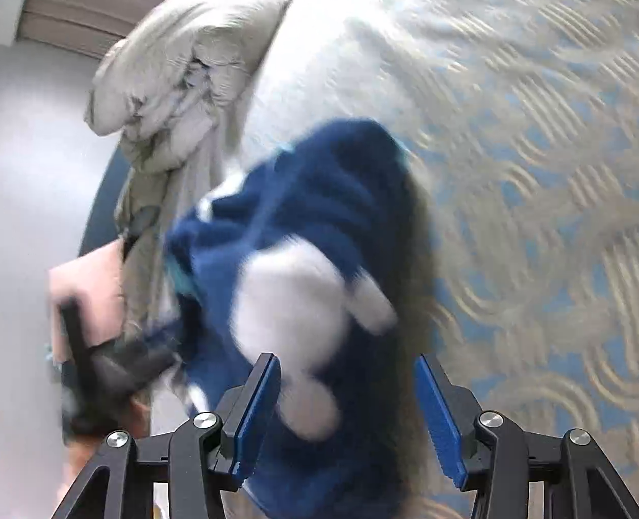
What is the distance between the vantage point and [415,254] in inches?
7.47

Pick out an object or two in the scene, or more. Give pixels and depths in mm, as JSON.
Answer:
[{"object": "patterned bed", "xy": [602, 176], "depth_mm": 99}, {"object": "rumpled grey blanket", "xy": [183, 74], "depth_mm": 561}]

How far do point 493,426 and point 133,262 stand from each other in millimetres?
1023

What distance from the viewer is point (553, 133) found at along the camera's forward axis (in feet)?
0.401

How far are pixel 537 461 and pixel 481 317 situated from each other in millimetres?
102

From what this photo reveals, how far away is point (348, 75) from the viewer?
0.297 meters

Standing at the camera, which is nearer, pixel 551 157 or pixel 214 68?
pixel 551 157

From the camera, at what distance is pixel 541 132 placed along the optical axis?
5.05 inches

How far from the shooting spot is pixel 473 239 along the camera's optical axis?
16.1cm

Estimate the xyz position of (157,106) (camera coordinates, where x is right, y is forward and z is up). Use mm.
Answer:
(-416, 657, 387)

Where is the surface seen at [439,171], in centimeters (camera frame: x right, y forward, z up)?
(7.5, 18.6, 5.7)

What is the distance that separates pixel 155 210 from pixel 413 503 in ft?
3.350

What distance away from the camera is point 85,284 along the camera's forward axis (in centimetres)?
84.4

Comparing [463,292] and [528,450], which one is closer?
[528,450]

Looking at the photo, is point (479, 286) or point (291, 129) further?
point (291, 129)

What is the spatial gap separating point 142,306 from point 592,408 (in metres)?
0.937

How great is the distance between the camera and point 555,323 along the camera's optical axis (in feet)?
0.376

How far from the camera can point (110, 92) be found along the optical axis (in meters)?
0.575
